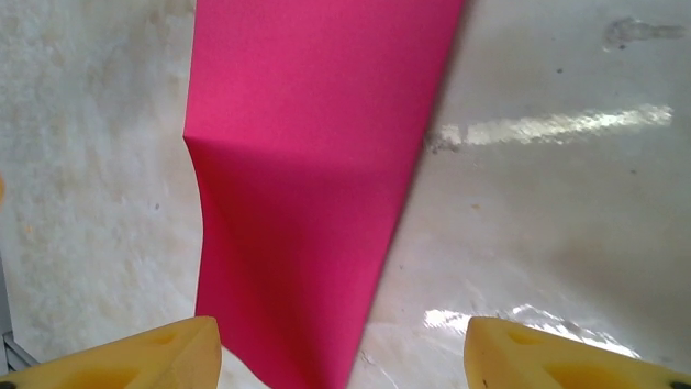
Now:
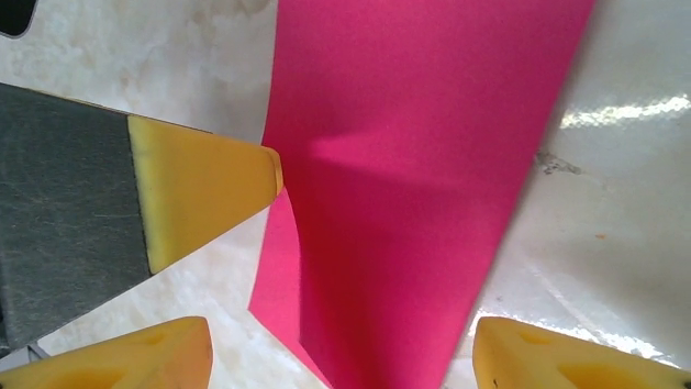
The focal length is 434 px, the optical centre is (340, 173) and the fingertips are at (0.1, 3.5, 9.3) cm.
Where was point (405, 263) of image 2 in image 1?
[326, 238]
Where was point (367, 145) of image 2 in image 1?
[281, 132]
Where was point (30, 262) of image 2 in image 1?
out of view
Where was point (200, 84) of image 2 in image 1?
[157, 79]
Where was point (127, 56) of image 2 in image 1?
[93, 55]
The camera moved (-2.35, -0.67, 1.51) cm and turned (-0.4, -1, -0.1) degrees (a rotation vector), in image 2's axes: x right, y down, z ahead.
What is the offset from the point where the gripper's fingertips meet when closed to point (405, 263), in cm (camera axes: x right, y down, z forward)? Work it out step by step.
Match in image 1: (326, 238)
Lens distortion: small
Corrected for the turn = (326, 238) rotated by (0.4, 1, 0.1) degrees = (333, 235)
Shift in x = 333 - 405 = -72 px
Pixels from centre = 333 - 340 = -7 px
Depth = (focal length * move right - pixels from centre * move ahead) / shift = (434 * (-2.35) - (-7) * 1.51) / (-72) = (-1019.9 - (-10.57)) / (-72) = -1009.33 / (-72) = 14.0 cm
Right of the camera = (x - centre x) * depth / focal length = (405 - 340) * 14.0 / 434 = 2.1 cm
Down from the camera = (y - centre y) * depth / focal length = (263 - 173) * 14.0 / 434 = 2.9 cm
Offset = (right, down, depth) - fingertips = (2.1, 2.9, 14.0) - (0.1, 3.5, 9.3) = (2.0, -0.6, 4.7) cm
Would the fingertips close on that exact spot? no
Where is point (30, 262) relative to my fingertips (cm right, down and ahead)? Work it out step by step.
Match in image 1: out of view, so can't triangulate
Depth: about 8.4 cm
Right of the camera = (x - centre x) * depth / focal length = (30 - 340) * 8.4 / 434 = -6.0 cm
Down from the camera = (y - centre y) * depth / focal length = (262 - 173) * 8.4 / 434 = 1.7 cm
Offset = (right, down, depth) - fingertips = (-6.0, 1.7, 8.4) - (0.1, 3.5, 9.3) = (-6.1, -1.8, -0.9) cm
Would the fingertips close on that exact spot? no
